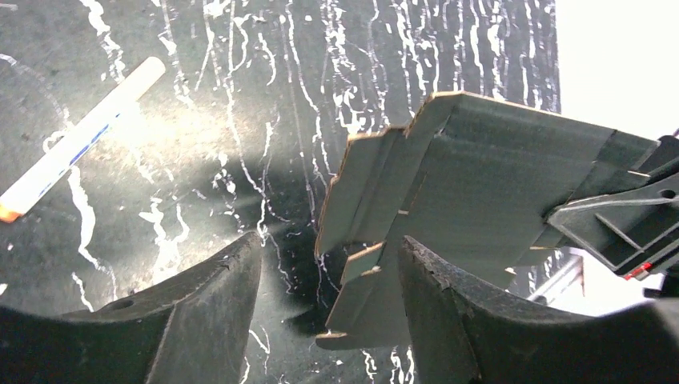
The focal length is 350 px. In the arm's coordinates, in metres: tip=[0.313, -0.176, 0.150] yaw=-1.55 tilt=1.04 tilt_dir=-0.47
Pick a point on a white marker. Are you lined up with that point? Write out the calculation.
White marker: at (46, 172)
Where the gripper would land, going straight down: (214, 217)
Offset right in the picture ≈ -0.096 m
Offset up in the picture ≈ 0.030 m
Picture right, in the arm's axes = (cos(yaw), sin(yaw)) = (cos(-1.55), sin(-1.55)) = (0.021, -1.000)
Picture up, in the arm's axes = (-sin(yaw), cos(yaw)) = (1.000, 0.021)
Move = offset right × picture right + offset up × picture up = -0.096 × (0.021, -1.000) + 0.030 × (1.000, 0.021) = (0.028, 0.097) m
Goal = tip + move = (0.313, -0.176) + (0.028, 0.097) = (0.341, -0.079) m
Distance to move = √(0.028² + 0.097²) = 0.101 m
Lined up (within 0.02 m)? 0.101 ≥ 0.02, so no
